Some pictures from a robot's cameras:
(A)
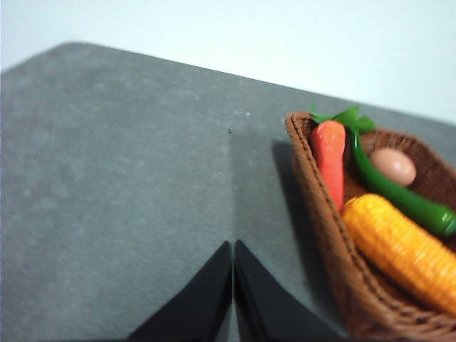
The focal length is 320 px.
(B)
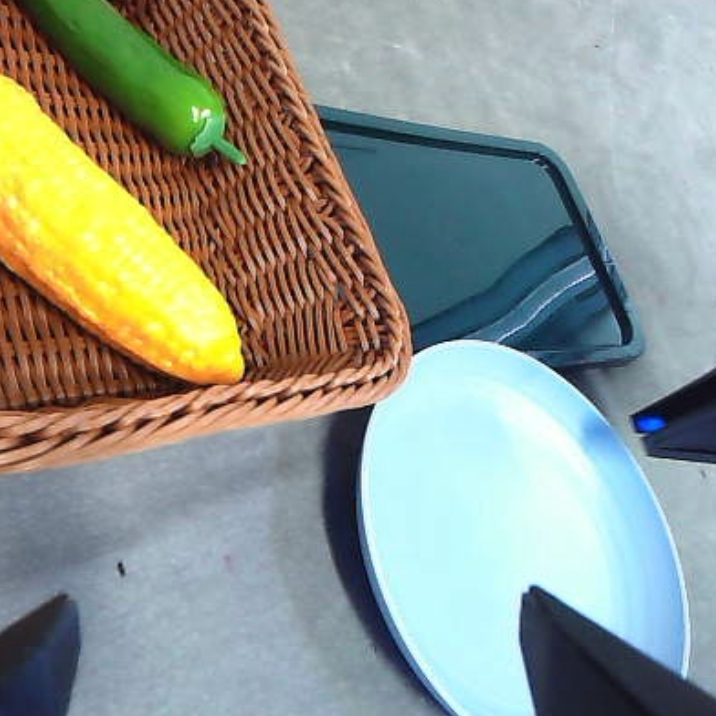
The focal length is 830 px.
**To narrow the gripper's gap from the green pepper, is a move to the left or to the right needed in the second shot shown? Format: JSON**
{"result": "left"}

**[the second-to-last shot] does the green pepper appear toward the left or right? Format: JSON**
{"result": "right"}

